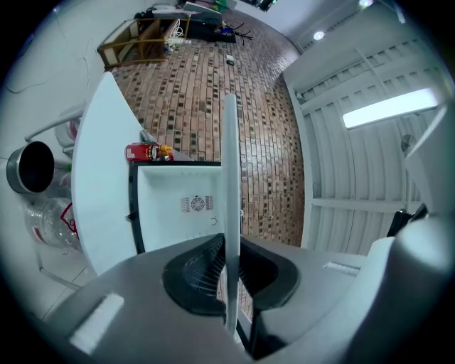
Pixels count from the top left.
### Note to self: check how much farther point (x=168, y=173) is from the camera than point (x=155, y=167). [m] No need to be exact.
Around 0.12m deeper.

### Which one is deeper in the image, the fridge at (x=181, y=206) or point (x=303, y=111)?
It's point (x=303, y=111).

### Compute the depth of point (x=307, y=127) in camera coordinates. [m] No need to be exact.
Estimated at 1.57m.

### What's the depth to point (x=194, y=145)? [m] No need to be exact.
I'd estimate 0.77m.

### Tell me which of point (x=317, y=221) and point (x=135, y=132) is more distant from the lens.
That's point (x=317, y=221).

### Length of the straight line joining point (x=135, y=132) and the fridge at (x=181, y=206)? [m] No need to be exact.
Best guess: 0.45m.

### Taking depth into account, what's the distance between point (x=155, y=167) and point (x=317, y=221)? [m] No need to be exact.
2.26m

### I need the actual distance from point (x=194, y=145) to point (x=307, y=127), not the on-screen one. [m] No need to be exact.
Close to 2.01m.

